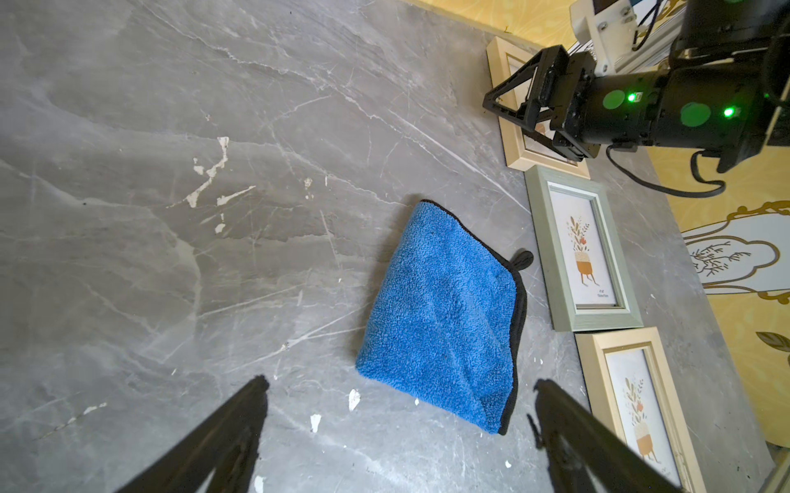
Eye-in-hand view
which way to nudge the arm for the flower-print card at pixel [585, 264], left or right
Right.
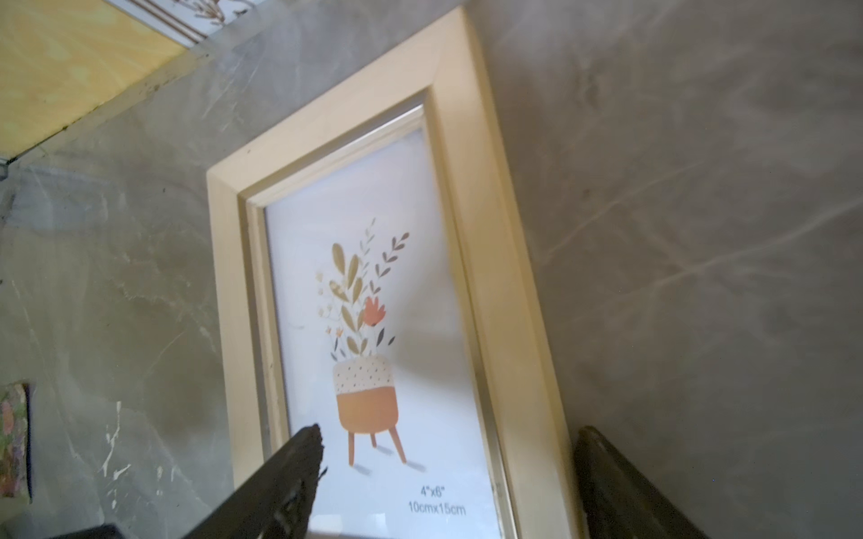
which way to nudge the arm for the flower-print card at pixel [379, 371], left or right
Left.
